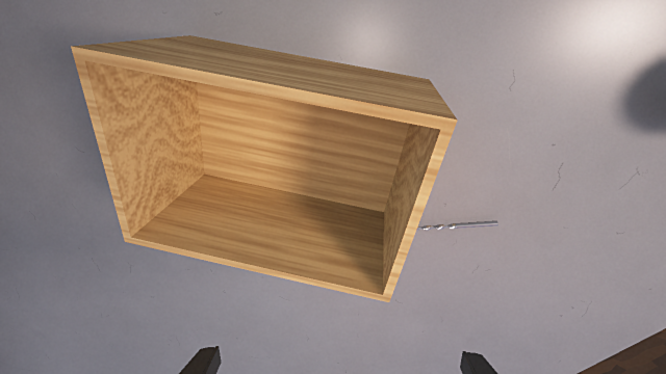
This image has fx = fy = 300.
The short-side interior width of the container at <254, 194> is 3.4 inches.
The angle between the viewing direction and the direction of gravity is 31 degrees.
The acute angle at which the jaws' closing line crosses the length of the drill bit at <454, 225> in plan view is 11 degrees.
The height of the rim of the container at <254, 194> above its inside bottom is 2.9 inches.
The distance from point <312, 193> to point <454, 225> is 4.1 inches.
